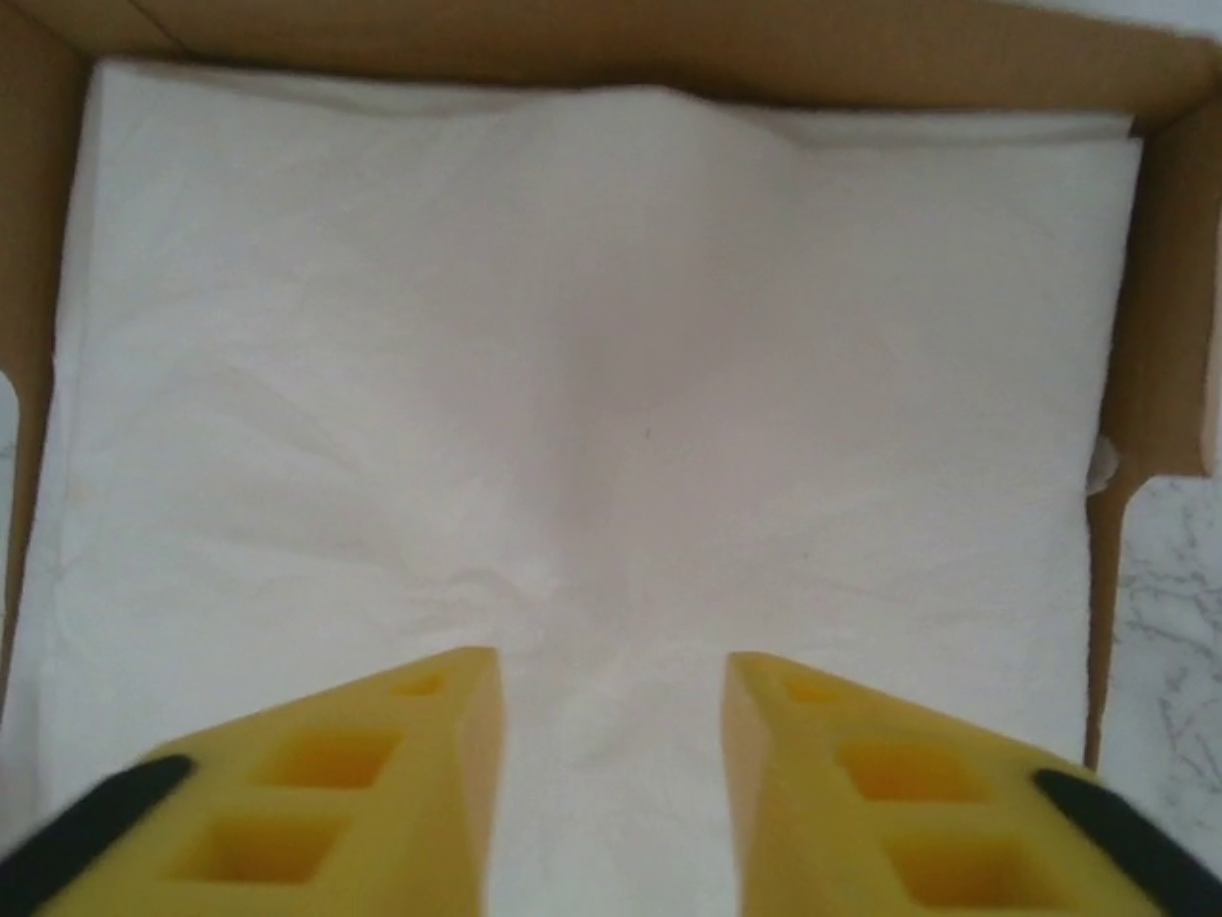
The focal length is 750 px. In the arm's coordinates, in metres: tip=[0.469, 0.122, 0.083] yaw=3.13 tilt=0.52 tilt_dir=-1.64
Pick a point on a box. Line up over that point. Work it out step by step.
Box: at (778, 52)
Going straight down, the gripper lands at: (611, 625)
Gap right in the image ~ 0.028 m
Gap up in the image ~ 0.099 m
Image right, in the arm's axes = (cos(yaw), sin(yaw)) = (cos(3.13), sin(3.13)) = (-1.000, 0.012)
Image up, in the arm's axes = (-sin(yaw), cos(yaw)) = (-0.012, -1.000)
Move = gap right * image right + gap up * image up = 0.028 * (-1.000, 0.012) + 0.099 * (-0.012, -1.000) = (-0.029, -0.099) m
Goal = tip + move = (0.469, 0.122) + (-0.029, -0.099) = (0.440, 0.023) m
Distance to move = sqrt((-0.029)**2 + (-0.099)**2) = 0.103 m
Lined up to begin with (within 0.02 m)? 0.103 >= 0.02, so no
